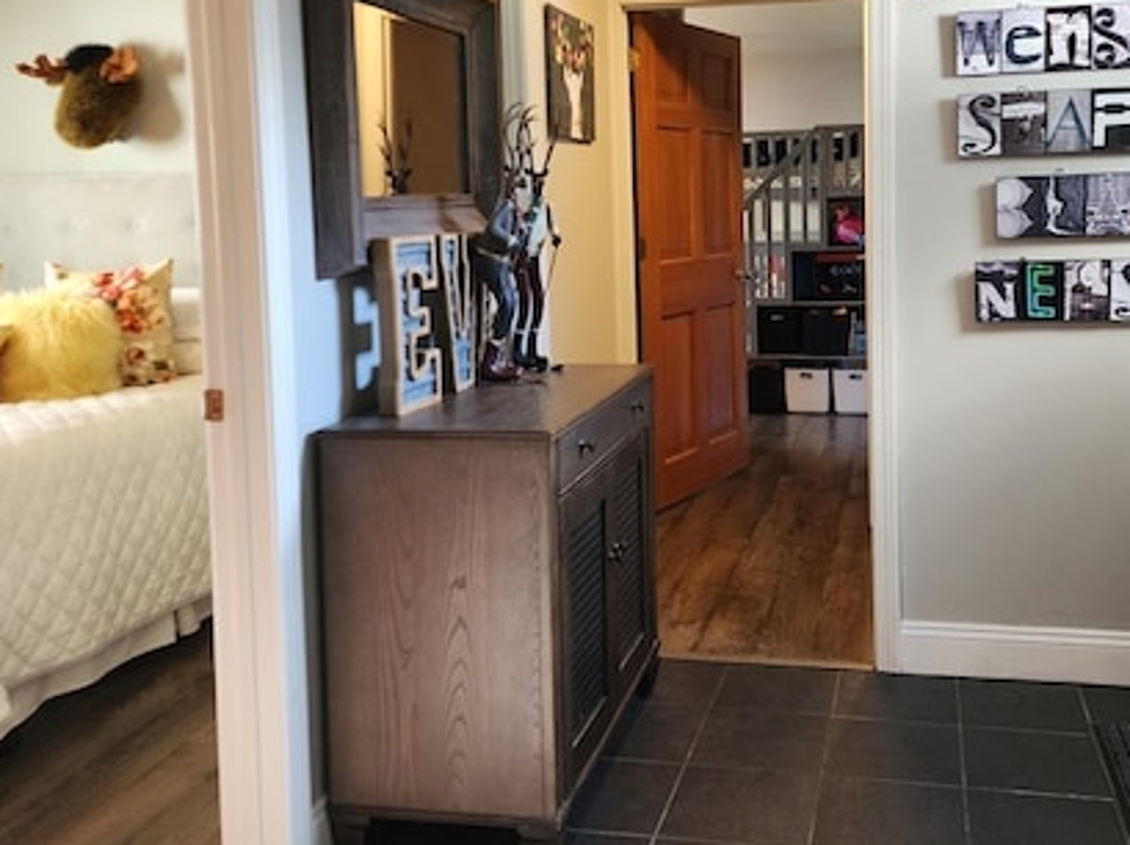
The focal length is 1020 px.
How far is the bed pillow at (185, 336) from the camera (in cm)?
347.5
